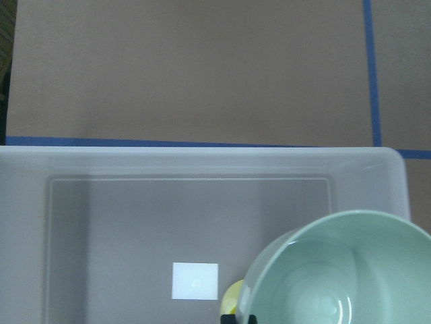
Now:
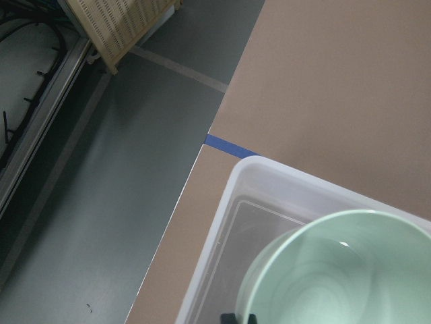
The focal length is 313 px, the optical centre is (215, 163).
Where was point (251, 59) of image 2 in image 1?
[23, 60]
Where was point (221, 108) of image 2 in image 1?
[10, 111]
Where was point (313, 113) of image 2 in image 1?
[91, 87]
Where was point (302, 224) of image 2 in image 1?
[109, 179]
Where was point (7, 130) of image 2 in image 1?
out of view
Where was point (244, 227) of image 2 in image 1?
[62, 199]
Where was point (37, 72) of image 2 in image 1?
out of view
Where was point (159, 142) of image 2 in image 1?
hidden
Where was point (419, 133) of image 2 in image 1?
[182, 72]
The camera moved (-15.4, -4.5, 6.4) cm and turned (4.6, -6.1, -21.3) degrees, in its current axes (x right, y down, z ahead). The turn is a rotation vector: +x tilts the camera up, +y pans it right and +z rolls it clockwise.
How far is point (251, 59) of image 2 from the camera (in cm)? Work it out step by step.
Match in image 1: (23, 60)
Lens distortion: small
With the camera's turn undone = (23, 60) rotated by (-4.6, 6.1, 21.3) degrees = (111, 39)
Shift in x = 111 − 251 = -140 px
Pixels from centre = 111 − 215 = -104 px
Depth = (focal length × move right − pixels from centre × move ahead) / shift = (313 × (-15.4) − (-104) × 6.4) / (-140) = (-4820.2 − (-665.6)) / (-140) = -4154.6 / (-140) = 29.7 cm
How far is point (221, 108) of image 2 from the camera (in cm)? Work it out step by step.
Match in image 1: (10, 111)
Lens distortion: small
With the camera's turn undone = (10, 111) rotated by (-4.6, 6.1, 21.3) degrees = (82, 79)
Shift in x = 82 − 221 = -139 px
Pixels from centre = 82 − 215 = -133 px
Depth = (focal length × move right − pixels from centre × move ahead) / shift = (313 × (-15.4) − (-133) × 6.4) / (-139) = (-4820.2 − (-851.2)) / (-139) = -3969 / (-139) = 28.6 cm
